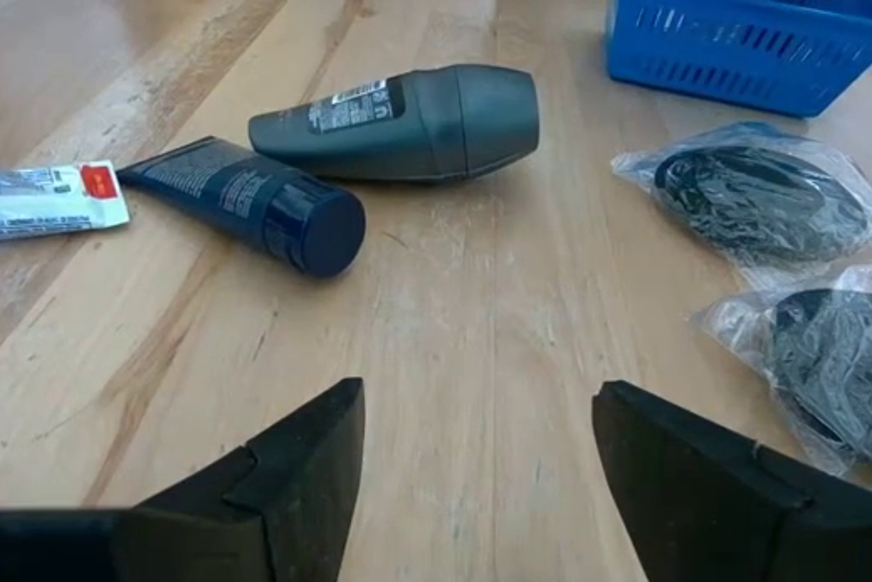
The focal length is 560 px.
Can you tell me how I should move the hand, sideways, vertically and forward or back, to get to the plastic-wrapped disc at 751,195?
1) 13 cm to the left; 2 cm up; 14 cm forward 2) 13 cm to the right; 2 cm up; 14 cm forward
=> 2
